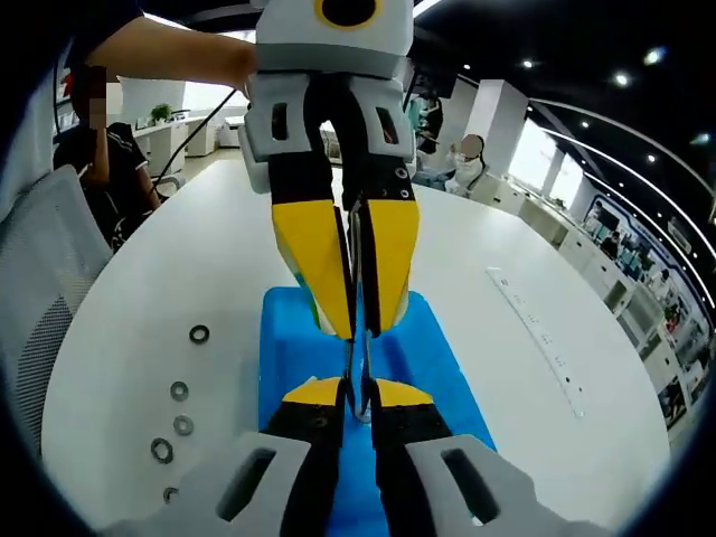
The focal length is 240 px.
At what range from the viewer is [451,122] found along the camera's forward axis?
3.434 metres

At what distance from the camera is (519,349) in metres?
0.233

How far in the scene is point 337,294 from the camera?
76 millimetres

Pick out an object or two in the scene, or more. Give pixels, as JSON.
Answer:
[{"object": "tweezers", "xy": [356, 358]}]

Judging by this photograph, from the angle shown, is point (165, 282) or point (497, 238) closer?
point (165, 282)

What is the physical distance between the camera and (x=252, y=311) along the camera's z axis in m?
0.197

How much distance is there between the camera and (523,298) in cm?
32.8

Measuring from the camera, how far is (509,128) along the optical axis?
286.0 centimetres

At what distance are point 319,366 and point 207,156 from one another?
4.248m

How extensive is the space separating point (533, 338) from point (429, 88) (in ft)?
5.963

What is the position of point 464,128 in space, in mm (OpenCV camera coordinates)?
(1946, -2729, 3506)

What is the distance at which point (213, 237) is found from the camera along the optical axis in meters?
0.264

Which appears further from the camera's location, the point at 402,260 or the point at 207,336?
the point at 207,336

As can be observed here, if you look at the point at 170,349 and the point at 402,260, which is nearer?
the point at 402,260

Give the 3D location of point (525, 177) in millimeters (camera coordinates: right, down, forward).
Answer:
(3435, -2015, 3763)

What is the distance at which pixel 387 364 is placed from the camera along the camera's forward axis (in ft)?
0.609

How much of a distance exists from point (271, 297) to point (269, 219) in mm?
219

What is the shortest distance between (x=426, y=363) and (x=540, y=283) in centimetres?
40.9
